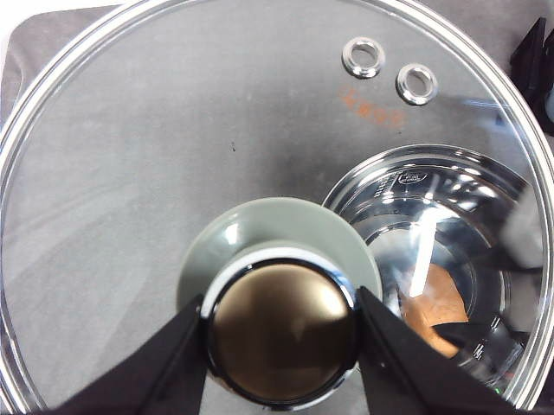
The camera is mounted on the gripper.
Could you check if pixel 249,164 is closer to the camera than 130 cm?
yep
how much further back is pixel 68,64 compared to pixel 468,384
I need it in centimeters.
7.9 cm.
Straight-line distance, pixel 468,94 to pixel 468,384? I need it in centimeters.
My estimate is 59.3 cm.
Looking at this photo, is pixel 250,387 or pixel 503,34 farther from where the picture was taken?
Pixel 503,34 is the more distant one.
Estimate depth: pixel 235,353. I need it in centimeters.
It's roughly 9.9 cm from the lens.
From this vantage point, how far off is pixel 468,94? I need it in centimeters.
58.2 cm, roughly.
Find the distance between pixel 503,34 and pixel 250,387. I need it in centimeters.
roughly 70.7 cm
